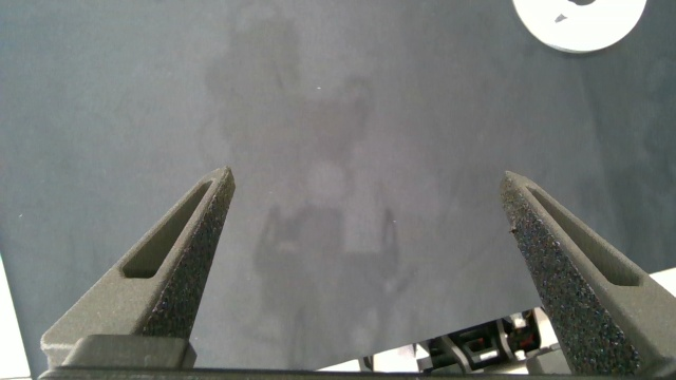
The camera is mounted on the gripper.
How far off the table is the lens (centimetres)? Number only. 32.6
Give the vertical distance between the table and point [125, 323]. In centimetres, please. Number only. 25.7
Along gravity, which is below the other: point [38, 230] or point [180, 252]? point [38, 230]
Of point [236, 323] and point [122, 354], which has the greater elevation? point [122, 354]
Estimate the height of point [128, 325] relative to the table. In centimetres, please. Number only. 25.8
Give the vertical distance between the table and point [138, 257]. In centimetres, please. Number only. 24.1
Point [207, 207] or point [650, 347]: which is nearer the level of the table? point [207, 207]
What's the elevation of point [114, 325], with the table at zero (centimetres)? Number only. 25.7
